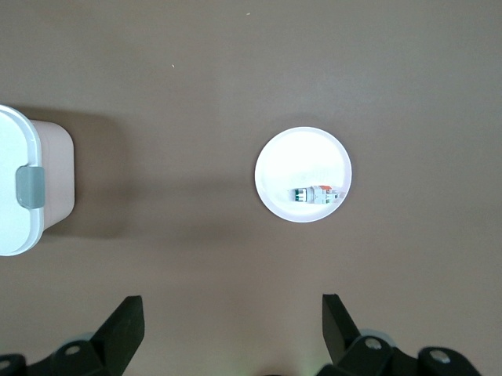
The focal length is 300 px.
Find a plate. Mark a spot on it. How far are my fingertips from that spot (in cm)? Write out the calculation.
Where the fingertips would meet: pixel (232, 299), depth ≈ 16.4 cm
Plate: pixel (303, 157), depth ≈ 58.6 cm
Ahead = object depth - fingertip depth = 58.6 - 16.4 = 42.2 cm
Right of the fingertips ≈ 11.0 cm
Down from the fingertips ≈ -12.2 cm
Distance = √(ahead² + right² + down²) = √(42.2² + 11.0² + (-12.2)²) = 45.3 cm
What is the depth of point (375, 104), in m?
0.569
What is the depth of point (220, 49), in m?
0.561
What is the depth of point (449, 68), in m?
0.553
